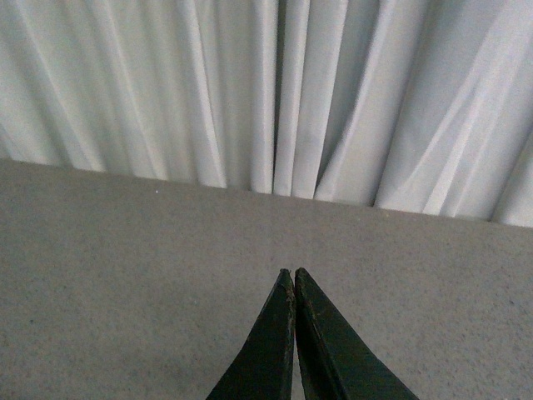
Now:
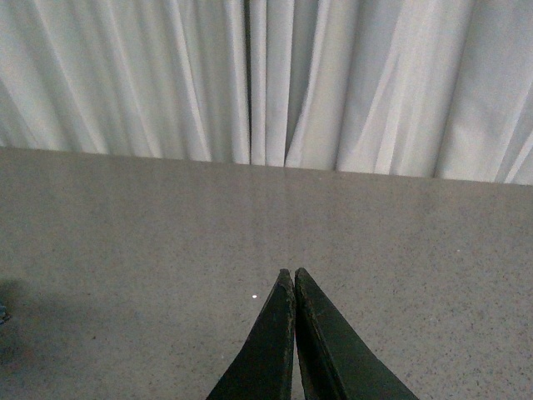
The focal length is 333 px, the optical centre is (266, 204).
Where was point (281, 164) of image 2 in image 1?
[309, 196]
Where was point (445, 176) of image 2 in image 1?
[508, 221]
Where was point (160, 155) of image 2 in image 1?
[165, 177]
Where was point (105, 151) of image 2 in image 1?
[101, 169]
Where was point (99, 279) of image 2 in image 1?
[86, 373]
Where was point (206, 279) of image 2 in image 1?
hidden
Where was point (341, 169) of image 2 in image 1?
[382, 206]
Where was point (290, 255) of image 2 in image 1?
hidden
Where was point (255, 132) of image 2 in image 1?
[281, 158]
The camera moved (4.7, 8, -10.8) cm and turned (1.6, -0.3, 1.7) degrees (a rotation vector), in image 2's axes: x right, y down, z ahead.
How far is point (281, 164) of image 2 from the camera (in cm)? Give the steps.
In image 1: (309, 196)
Lens distortion: small
With the camera's turn undone = (309, 196) rotated by (-1.6, 0.3, -1.7) degrees = (311, 204)
Disparity in y = 204 − 164 = 40 px
Pixels from centre = 204 − 204 = 0 px
Depth = (focal length × move down − pixels from centre × move ahead) ÷ disparity = (333 × 8 − 0 × (-10.8)) ÷ 40 = (2664 − 0) ÷ 40 = 2664 ÷ 40 = 66.6 cm
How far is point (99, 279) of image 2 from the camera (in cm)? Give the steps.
In image 1: (86, 373)
Lens distortion: small
With the camera's turn undone = (86, 373) rotated by (-1.6, 0.3, -1.7) degrees = (91, 390)
Disparity in y = 390 − 279 = 111 px
Pixels from centre = 390 − 204 = 186 px
Depth = (focal length × move down − pixels from centre × move ahead) ÷ disparity = (333 × 8 − 186 × (-10.8)) ÷ 111 = (2664 − (-2008.8)) ÷ 111 = 4672.8 ÷ 111 = 42.1 cm
